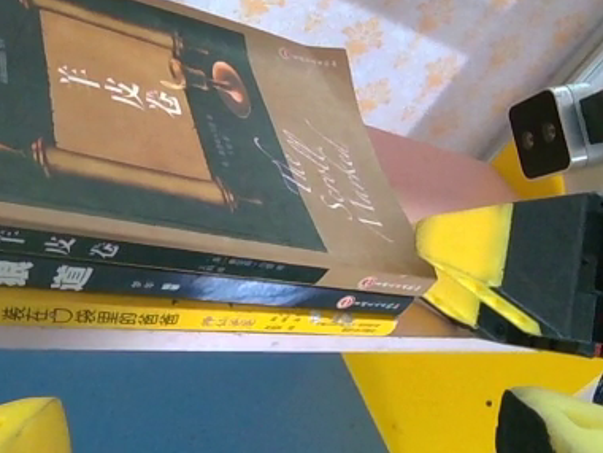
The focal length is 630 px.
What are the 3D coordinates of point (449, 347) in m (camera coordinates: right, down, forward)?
(0.077, 0.063, 0.333)

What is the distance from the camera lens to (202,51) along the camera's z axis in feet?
0.93

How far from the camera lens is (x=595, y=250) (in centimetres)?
25.7

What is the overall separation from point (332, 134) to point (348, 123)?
0.067ft

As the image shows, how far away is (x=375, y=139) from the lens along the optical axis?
451mm

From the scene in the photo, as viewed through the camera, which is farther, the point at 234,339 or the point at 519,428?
the point at 234,339

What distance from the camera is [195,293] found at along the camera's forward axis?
0.716 feet

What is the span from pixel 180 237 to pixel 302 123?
11.6cm

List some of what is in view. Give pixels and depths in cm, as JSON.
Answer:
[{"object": "dark-spined book", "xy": [99, 266], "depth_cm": 19.0}, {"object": "yellow-covered book", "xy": [99, 317], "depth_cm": 20.1}]

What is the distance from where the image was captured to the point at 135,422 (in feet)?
1.64

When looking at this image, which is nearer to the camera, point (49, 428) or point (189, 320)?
point (49, 428)

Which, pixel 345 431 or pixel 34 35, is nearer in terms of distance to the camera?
pixel 34 35

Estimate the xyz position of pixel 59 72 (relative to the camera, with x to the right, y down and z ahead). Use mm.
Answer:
(-87, -55, 218)

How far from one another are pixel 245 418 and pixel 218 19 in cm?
37.6

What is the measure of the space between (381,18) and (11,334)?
1.903ft

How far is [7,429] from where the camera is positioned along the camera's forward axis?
0.259ft

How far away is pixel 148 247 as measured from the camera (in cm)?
19.5

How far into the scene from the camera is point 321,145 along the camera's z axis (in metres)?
0.29
